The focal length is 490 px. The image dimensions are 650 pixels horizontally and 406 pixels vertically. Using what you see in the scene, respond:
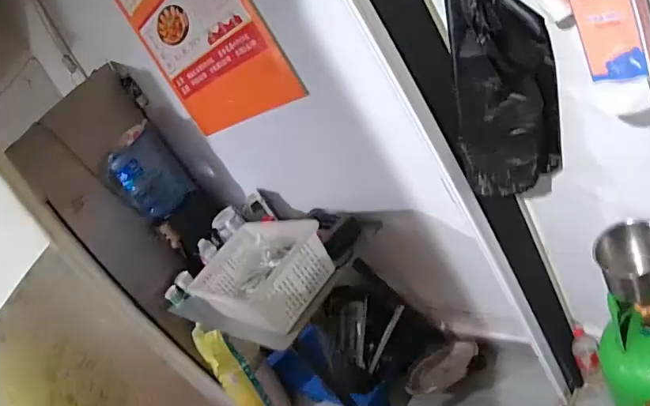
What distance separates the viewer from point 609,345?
104.6cm

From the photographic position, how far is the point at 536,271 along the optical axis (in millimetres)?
1311

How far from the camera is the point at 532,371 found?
1.616 metres

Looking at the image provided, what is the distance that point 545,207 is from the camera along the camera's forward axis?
4.001 feet

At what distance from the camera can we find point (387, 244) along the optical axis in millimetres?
1764

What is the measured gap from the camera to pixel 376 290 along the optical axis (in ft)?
6.583

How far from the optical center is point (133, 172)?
7.315 feet

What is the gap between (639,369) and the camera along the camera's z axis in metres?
0.961

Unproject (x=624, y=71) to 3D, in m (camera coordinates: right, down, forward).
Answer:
(0.494, -0.252, 0.706)

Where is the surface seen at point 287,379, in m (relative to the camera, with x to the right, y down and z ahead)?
(-0.211, 0.850, 2.289)

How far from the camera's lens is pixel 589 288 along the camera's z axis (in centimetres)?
132.7
